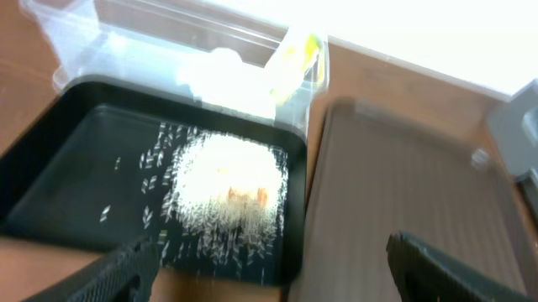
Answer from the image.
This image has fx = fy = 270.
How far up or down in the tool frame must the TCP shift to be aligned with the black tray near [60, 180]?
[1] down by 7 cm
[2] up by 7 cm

1

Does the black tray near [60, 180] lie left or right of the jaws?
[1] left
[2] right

1

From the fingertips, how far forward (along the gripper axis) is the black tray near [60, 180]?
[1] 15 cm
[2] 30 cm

1

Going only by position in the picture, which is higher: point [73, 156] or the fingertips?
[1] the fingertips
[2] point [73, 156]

2

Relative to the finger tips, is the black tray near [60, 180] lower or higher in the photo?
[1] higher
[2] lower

1

